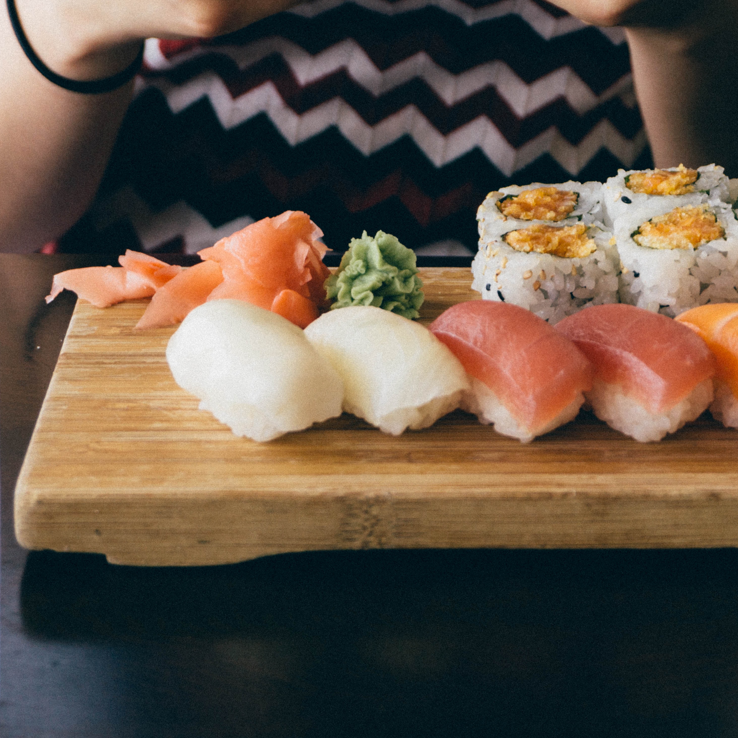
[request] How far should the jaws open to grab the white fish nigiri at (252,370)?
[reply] 3.0 centimetres
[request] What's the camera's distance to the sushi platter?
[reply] 39.5 centimetres
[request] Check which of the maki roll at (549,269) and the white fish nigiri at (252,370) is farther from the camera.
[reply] the maki roll
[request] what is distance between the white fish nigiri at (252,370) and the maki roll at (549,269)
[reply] 10.9 centimetres
